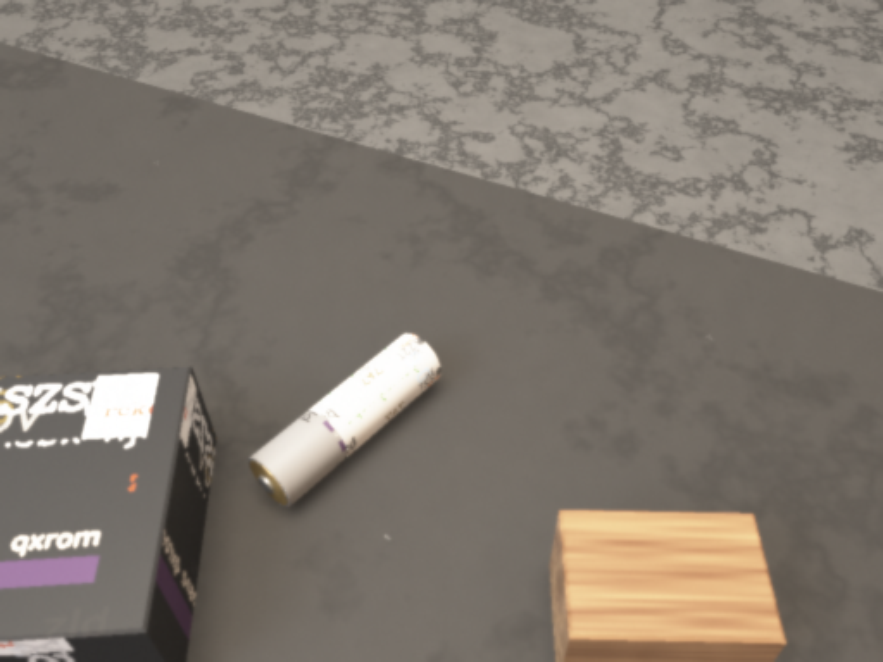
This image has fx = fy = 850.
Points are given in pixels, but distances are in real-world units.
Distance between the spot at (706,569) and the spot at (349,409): 10.9 centimeters
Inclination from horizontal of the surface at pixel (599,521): 2 deg
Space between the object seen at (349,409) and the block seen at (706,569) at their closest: 6.5 centimeters
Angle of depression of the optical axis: 48 deg
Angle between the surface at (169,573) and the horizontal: 90 deg
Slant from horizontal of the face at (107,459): 0 deg
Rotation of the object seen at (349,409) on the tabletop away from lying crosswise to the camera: 48 deg
